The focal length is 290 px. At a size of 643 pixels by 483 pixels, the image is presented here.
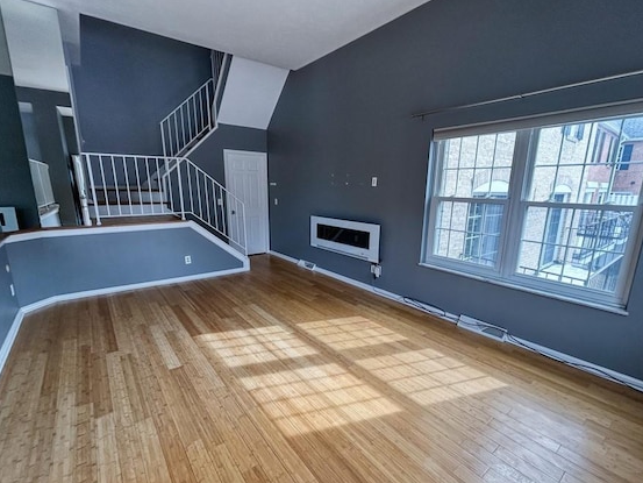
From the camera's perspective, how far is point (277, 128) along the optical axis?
17.6ft

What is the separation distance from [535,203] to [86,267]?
16.0 feet

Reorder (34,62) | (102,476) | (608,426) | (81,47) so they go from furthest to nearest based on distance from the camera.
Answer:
(81,47), (34,62), (608,426), (102,476)

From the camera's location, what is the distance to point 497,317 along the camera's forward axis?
2640 mm

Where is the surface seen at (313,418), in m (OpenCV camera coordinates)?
(-0.05, 1.09, 1.74)

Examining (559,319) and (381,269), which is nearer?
(559,319)

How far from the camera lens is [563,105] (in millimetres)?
2129

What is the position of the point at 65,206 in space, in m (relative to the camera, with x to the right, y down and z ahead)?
(-3.31, -0.44, 3.87)

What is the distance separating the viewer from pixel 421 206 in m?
3.17

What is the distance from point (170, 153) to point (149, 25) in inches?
106

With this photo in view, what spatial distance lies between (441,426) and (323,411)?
2.33 feet

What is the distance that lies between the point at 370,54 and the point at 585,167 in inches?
100

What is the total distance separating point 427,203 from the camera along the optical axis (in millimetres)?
3128

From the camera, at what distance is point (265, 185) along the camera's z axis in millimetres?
5831

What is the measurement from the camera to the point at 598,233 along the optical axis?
7.00 ft

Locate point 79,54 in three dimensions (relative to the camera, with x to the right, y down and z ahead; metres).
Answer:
(-3.72, -2.87, 4.70)

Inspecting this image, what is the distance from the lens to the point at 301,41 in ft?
12.1

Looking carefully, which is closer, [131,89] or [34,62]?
[34,62]

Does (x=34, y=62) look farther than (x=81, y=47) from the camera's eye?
No

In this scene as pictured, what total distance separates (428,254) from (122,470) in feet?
9.85

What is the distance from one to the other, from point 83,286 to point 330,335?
10.4 feet

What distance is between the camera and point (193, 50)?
18.9ft

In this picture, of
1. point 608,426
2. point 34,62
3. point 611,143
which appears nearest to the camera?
point 608,426
